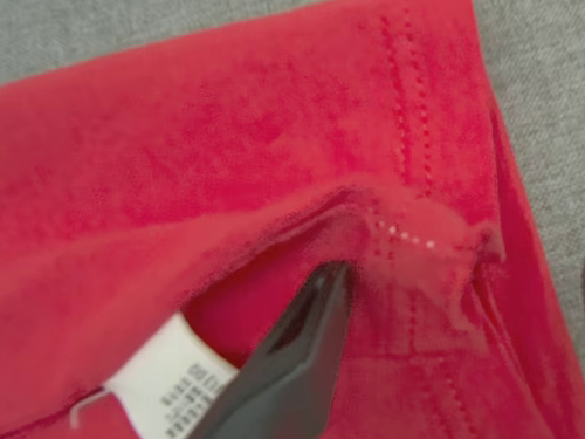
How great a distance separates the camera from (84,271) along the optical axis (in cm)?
12.6

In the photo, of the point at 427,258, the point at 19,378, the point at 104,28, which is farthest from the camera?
the point at 104,28

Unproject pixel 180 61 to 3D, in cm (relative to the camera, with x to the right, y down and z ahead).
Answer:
(-2.1, -3.1, 12.2)

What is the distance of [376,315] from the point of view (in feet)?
0.353

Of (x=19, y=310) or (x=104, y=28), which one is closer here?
(x=19, y=310)

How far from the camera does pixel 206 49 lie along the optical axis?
0.121 m

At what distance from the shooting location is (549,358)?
0.331ft

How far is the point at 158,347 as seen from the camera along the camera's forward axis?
0.379 ft

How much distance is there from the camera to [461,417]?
0.335 feet

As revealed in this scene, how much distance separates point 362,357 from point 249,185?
0.040m

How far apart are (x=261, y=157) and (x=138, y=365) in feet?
0.148

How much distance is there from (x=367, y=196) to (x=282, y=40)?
0.035 meters

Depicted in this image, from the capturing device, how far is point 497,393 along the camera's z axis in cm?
10.0

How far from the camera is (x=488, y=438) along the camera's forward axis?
100 mm

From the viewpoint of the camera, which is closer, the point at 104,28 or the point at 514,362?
the point at 514,362

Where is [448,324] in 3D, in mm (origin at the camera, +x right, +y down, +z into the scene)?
(28, 19, 103)

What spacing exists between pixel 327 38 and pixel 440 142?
30mm

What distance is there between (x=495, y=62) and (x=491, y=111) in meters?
0.015

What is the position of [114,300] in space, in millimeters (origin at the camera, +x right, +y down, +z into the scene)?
(-33, 16, 122)

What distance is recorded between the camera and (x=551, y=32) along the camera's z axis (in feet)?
0.380

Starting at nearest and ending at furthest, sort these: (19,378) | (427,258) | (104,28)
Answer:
(427,258)
(19,378)
(104,28)

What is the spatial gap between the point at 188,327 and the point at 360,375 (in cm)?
3.4

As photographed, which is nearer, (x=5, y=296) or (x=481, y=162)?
(x=481, y=162)
